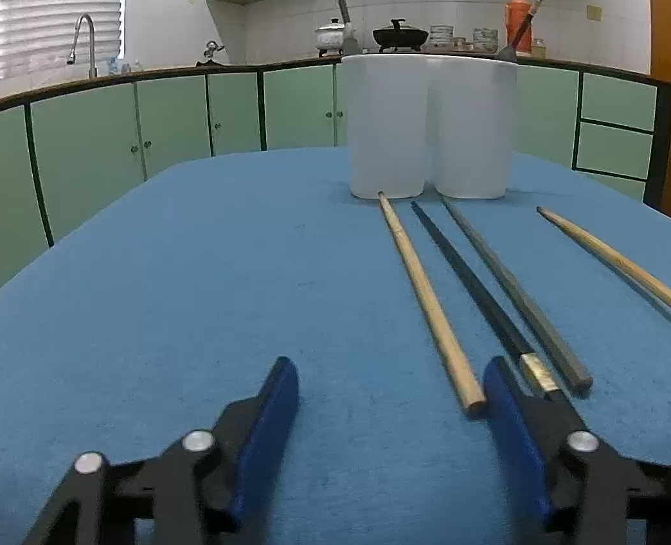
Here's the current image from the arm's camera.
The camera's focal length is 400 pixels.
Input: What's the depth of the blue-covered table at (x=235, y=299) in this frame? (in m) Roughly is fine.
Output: Approx. 0.19 metres
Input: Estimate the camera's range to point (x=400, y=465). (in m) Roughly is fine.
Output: Approx. 0.10 metres
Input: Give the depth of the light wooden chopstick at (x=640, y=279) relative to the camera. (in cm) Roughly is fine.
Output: Approx. 17 centimetres
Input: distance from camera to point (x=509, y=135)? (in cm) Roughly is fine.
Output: Approx. 31 centimetres
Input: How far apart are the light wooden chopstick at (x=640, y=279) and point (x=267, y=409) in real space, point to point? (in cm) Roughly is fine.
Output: Approx. 20 centimetres
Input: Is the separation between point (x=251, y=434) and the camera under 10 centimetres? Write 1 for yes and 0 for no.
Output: 1
